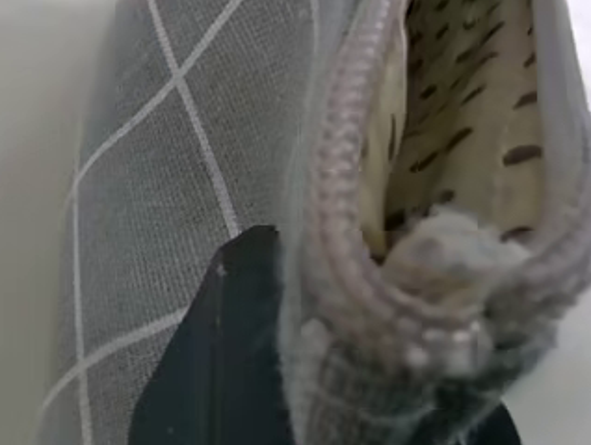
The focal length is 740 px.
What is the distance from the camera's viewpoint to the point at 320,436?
0.06m

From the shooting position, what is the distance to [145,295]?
4.55 inches

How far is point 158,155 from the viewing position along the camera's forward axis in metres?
0.13

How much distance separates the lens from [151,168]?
5.04 inches

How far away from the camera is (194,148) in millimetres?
121

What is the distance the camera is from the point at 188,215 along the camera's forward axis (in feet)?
0.38

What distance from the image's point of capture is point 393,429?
57 mm

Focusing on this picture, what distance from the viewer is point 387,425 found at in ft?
0.19
